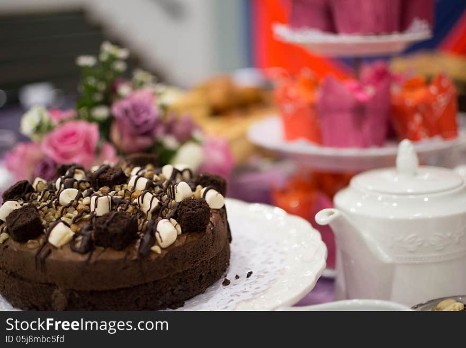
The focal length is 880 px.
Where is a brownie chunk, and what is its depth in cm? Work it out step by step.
Position in the image: (115, 230)
Endpoints: (93, 235), (137, 224)
Size in the image = √((137 − 93)² + (235 − 224)²) = 45 px
Physical size ≈ 3.8 cm
Distance = focal length × physical size / size in the image = 880 × 3.8 / 45 = 74.3 cm
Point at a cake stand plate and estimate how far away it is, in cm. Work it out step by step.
Position in the image: (350, 41)
Endpoints: (275, 36), (429, 37)
Size in the image = √((429 − 275)² + (37 − 36)²) = 154 px
Physical size ≈ 19.0 cm
Distance = focal length × physical size / size in the image = 880 × 19.0 / 154 = 108.6 cm
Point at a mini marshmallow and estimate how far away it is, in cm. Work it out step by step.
Position in the image: (165, 233)
Endpoints: (164, 219), (166, 247)
Size in the image = √((166 − 164)² + (247 − 219)²) = 28 px
Physical size ≈ 2.5 cm
Distance = focal length × physical size / size in the image = 880 × 2.5 / 28 = 78.6 cm
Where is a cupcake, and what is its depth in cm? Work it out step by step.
Position in the image: (355, 109)
Endpoints: (331, 145), (385, 65)
Size in the image = √((385 − 331)² + (145 − 65)²) = 97 px
Physical size ≈ 11.8 cm
Distance = focal length × physical size / size in the image = 880 × 11.8 / 97 = 107.1 cm
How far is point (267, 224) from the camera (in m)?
0.930
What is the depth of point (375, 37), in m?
1.060
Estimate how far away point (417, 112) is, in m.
1.074
